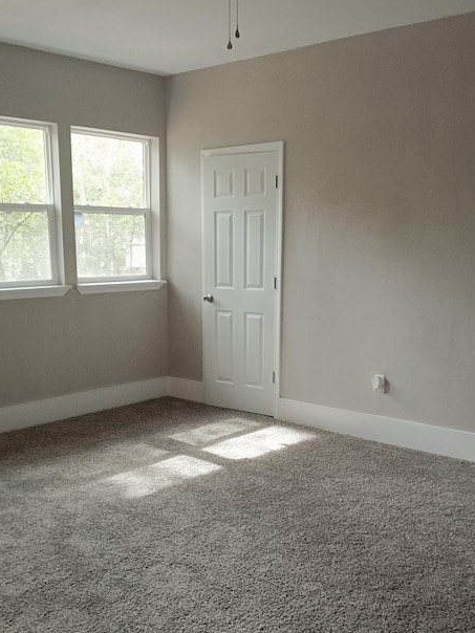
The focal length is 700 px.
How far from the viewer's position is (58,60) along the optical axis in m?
5.36

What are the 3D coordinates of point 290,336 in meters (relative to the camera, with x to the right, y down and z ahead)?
(0.41, 0.16, 5.38)

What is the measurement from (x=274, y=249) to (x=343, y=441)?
157cm

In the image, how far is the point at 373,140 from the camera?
4.80 m

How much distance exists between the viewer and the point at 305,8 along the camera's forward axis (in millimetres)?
4214

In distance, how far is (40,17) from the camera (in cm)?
439

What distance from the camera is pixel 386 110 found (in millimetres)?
4723

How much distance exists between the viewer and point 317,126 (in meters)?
5.10

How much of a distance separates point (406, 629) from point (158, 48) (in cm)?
418

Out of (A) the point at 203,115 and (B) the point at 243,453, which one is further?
(A) the point at 203,115

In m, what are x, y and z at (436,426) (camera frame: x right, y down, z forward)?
(1.33, 0.73, 4.60)

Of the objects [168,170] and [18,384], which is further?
[168,170]

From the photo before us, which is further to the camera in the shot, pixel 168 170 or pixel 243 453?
pixel 168 170

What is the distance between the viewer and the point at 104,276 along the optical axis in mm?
5872

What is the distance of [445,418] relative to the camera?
15.0 feet

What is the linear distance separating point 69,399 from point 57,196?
62.2 inches

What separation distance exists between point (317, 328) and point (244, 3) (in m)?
2.23

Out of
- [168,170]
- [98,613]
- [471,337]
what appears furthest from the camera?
[168,170]

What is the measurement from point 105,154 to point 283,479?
10.4ft

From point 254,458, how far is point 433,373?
4.30 feet

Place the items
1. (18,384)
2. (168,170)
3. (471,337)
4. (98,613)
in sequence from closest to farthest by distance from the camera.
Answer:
(98,613), (471,337), (18,384), (168,170)

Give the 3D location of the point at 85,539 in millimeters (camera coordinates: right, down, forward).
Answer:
(-732, 1073, 3312)

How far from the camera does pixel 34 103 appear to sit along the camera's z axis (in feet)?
17.1
